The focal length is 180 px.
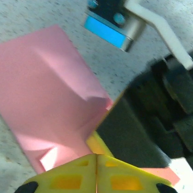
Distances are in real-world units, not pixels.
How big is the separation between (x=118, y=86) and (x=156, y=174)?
97 mm

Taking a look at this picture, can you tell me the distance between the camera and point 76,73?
0.188 metres

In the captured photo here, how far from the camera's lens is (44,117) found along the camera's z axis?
6.49 inches

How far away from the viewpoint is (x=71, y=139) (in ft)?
0.543

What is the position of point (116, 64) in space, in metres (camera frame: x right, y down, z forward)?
(0.024, -0.037, 0.208)

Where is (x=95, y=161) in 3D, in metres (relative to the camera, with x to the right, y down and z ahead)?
(0.000, 0.029, 0.080)

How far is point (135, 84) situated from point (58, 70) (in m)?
0.094

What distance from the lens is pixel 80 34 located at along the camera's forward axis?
20.6 cm

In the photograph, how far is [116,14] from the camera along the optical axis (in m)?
0.110

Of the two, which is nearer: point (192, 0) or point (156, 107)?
point (156, 107)

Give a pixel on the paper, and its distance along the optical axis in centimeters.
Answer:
(38, 93), 17.0 centimeters

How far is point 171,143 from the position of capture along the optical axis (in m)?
0.120

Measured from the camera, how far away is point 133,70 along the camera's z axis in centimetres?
21.2

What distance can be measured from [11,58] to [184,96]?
157mm

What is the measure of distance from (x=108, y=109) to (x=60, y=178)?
12.1 centimetres

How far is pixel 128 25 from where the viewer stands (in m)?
0.111

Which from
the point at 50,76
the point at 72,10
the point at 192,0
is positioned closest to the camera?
the point at 50,76

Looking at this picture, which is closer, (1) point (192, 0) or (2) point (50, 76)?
(2) point (50, 76)
